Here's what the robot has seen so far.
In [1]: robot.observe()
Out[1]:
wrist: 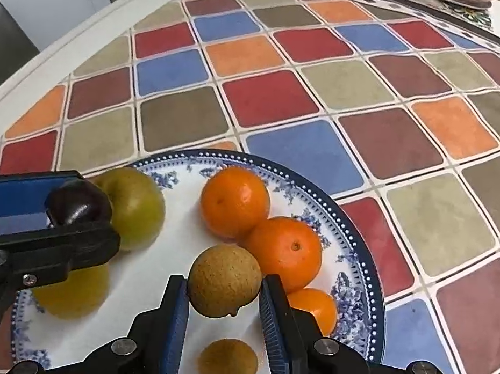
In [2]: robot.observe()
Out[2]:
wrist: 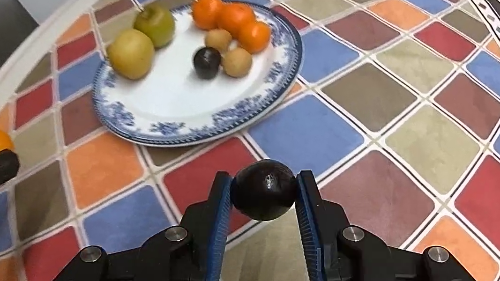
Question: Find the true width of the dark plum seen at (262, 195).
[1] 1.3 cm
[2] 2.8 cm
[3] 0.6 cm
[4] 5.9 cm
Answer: 2

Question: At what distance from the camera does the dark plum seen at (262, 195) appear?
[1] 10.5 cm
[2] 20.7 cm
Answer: 1

